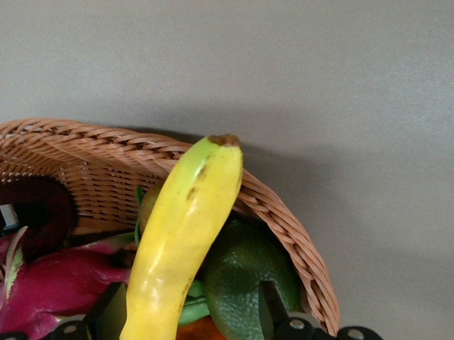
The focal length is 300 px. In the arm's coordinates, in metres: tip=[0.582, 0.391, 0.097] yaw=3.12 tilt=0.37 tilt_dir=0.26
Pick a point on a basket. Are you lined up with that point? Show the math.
Basket: pixel (101, 162)
Going straight down, the gripper lands at: (211, 265)
Error right in the picture ≈ -0.120 m
Error up in the picture ≈ 0.057 m
Picture right, in the arm's axes = (cos(yaw), sin(yaw)) = (cos(3.12), sin(3.12)) = (-1.000, 0.022)
Picture up, in the arm's axes = (-sin(yaw), cos(yaw)) = (-0.022, -1.000)
Move = error right * picture right + error up * picture up = -0.120 * (-1.000, 0.022) + 0.057 * (-0.022, -1.000) = (0.119, -0.060) m
Target = tip + move = (0.582, 0.391) + (0.119, -0.060) = (0.701, 0.331) m
Length of the move = sqrt(0.119^2 + (-0.060)^2) = 0.133 m
Lined up (within 0.02 m)? 0.133 >= 0.02, so no
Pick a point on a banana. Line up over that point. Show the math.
Banana: pixel (199, 190)
Going straight down, the gripper lands at: (211, 265)
Error right in the picture ≈ 0.008 m, after correcting for the viewing angle (in raw pixels, the point is left of the landing spot)
Error up in the picture ≈ 0.059 m
Picture right, in the arm's axes = (cos(yaw), sin(yaw)) = (cos(3.12), sin(3.12)) = (-1.000, 0.022)
Picture up, in the arm's axes = (-sin(yaw), cos(yaw)) = (-0.022, -1.000)
Move = error right * picture right + error up * picture up = 0.008 * (-1.000, 0.022) + 0.059 * (-0.022, -1.000) = (-0.009, -0.059) m
Target = tip + move = (0.582, 0.391) + (-0.009, -0.059) = (0.573, 0.332) m
Length of the move = sqrt((-0.009)^2 + (-0.059)^2) = 0.060 m
Already lined up (within 0.02 m)? 0.060 >= 0.02, so no
